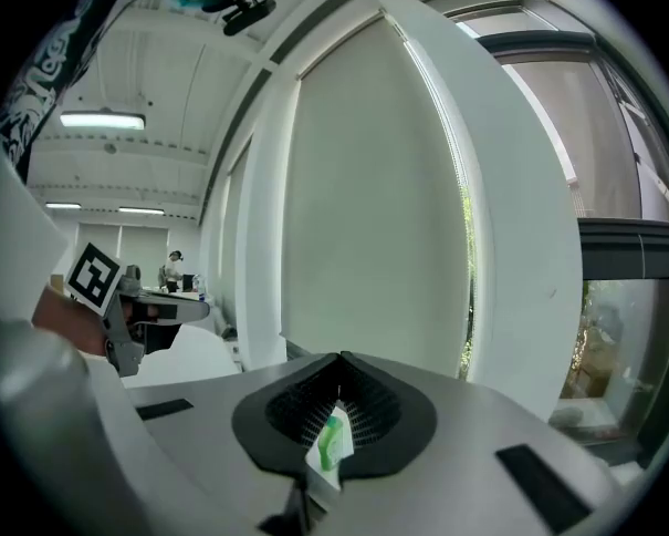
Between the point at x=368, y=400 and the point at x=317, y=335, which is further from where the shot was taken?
That's the point at x=317, y=335.
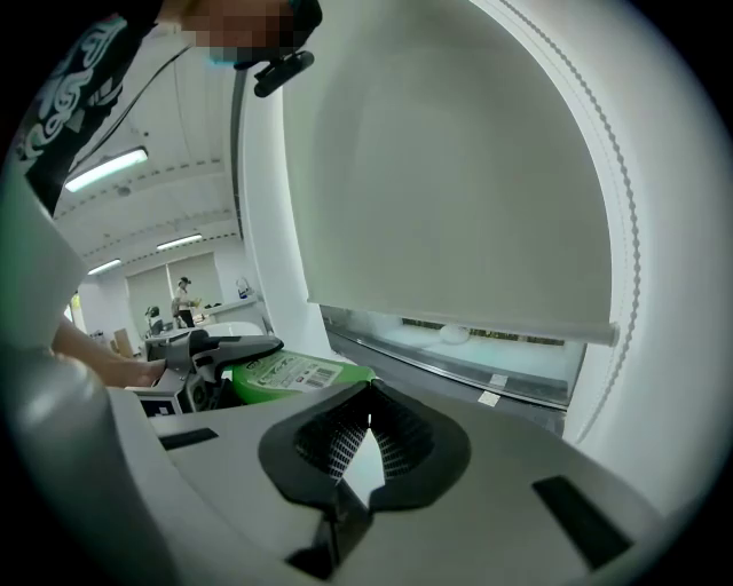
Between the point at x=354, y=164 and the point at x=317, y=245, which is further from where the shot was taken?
That's the point at x=317, y=245.
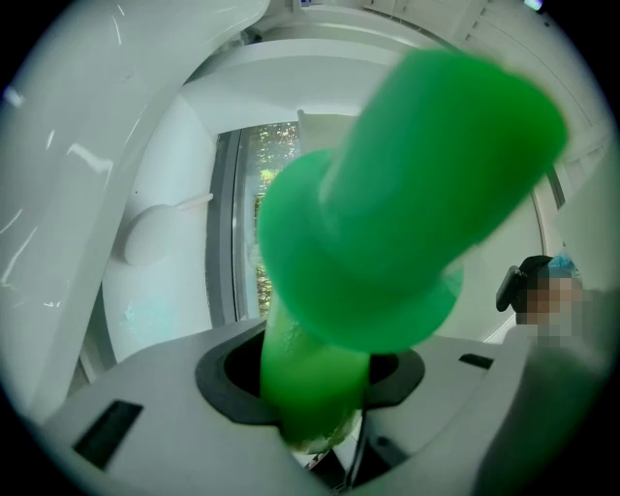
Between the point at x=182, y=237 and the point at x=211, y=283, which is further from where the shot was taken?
That's the point at x=211, y=283.
